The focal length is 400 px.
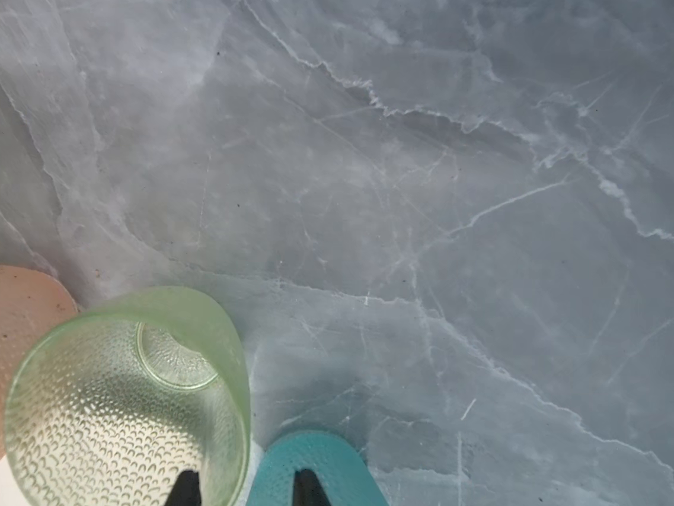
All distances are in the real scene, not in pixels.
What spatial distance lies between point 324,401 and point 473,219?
0.10 meters

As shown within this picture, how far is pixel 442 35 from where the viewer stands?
0.18 metres

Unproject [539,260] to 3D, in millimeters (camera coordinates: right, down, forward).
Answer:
(87, 3, 203)

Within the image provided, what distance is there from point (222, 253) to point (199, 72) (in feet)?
0.25

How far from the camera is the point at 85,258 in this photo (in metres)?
0.17

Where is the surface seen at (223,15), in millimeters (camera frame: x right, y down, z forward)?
(-49, -94, 166)

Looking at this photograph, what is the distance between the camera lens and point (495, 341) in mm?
205

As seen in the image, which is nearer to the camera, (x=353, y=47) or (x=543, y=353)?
(x=353, y=47)

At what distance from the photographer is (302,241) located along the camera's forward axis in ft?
0.61

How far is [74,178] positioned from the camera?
0.16 meters

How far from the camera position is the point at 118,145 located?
165 mm

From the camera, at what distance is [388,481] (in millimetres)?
208

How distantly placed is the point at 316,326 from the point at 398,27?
0.13 meters

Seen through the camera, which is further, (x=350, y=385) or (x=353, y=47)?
(x=350, y=385)

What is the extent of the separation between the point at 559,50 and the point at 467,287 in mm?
99

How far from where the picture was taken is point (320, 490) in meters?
0.09

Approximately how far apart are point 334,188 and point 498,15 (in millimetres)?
93

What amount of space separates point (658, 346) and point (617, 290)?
0.106 ft

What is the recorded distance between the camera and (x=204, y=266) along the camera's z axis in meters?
0.18

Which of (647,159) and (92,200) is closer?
(92,200)

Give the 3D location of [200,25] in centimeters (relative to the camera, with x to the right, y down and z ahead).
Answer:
(-5.9, -9.1, 16.5)
